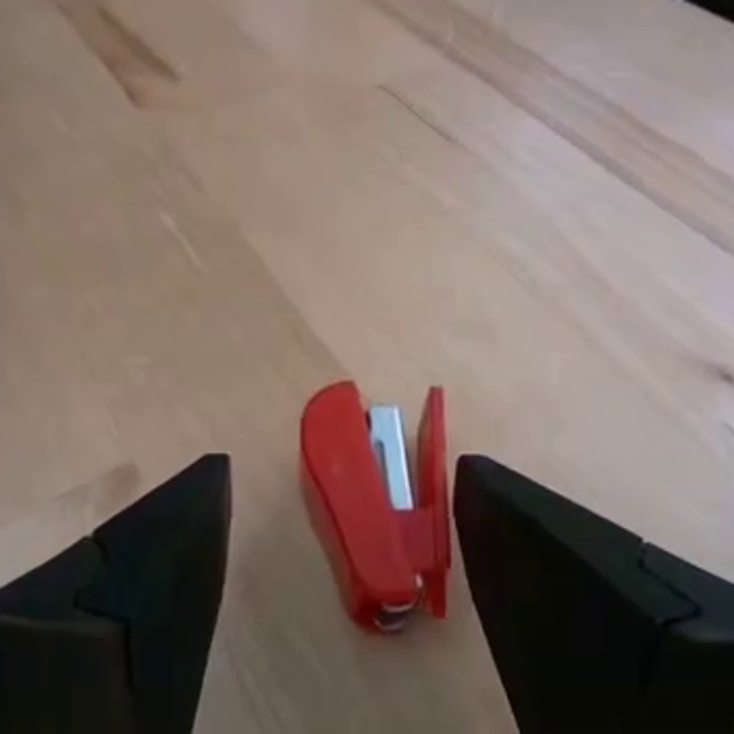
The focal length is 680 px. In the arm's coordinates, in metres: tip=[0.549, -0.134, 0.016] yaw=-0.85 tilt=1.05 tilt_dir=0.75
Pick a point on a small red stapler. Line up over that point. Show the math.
Small red stapler: pixel (375, 508)
Spot straight below the gripper: (340, 488)
Offset right in the image ≈ 0.006 m
Offset up in the image ≈ -0.004 m
Image right, in the arm's axes = (cos(yaw), sin(yaw)) = (cos(-0.85), sin(-0.85)) = (0.660, -0.751)
Image up, in the arm's axes = (-sin(yaw), cos(yaw)) = (0.751, 0.660)
Move = offset right × image right + offset up × image up = 0.006 × (0.660, -0.751) + (-0.004) × (0.751, 0.660) = (0.001, -0.007) m
Goal = tip + move = (0.549, -0.134) + (0.001, -0.007) = (0.550, -0.141) m
Distance to move = √(0.001² + (-0.007)²) = 0.007 m
Already lined up (within 0.02 m)? 0.007 < 0.02, so yes
